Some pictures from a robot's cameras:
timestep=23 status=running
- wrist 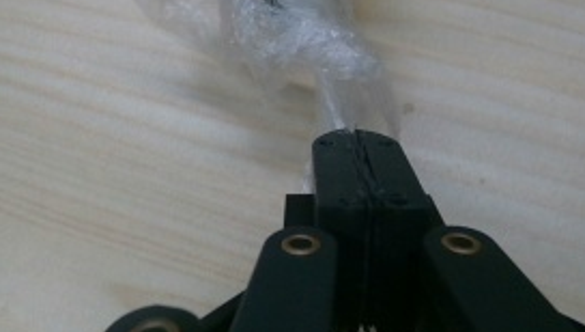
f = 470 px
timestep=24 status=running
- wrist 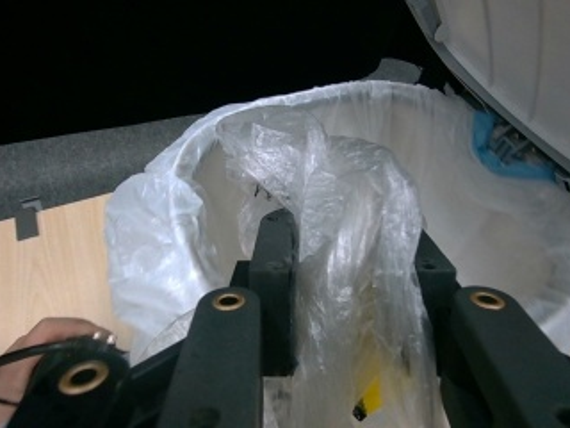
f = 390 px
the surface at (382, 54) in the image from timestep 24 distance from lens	56.8 inches.
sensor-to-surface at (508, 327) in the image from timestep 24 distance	2.4 inches.
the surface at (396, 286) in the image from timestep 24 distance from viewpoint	3.1 inches.
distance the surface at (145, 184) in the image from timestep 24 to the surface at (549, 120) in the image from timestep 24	8.4 inches.
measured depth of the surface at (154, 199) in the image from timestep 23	5.0 inches.
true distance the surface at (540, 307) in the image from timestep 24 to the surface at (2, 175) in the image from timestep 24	60.3 inches.
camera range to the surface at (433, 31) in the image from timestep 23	5.5 inches.
